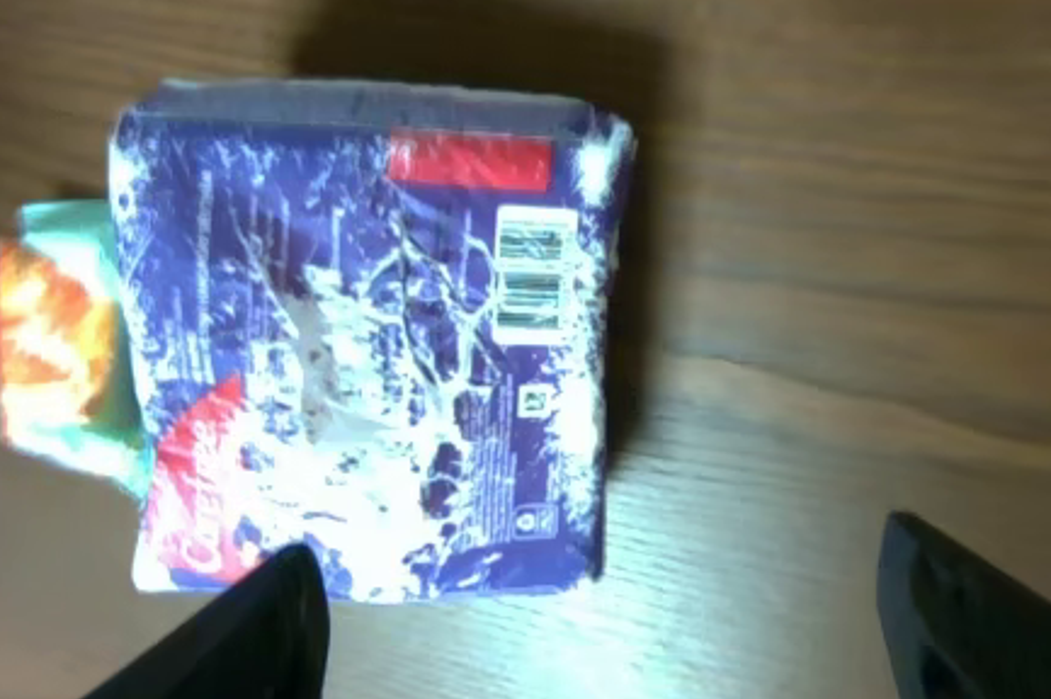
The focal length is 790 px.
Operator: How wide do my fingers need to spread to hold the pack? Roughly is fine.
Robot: 11 cm
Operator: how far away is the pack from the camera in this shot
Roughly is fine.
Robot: 19 cm
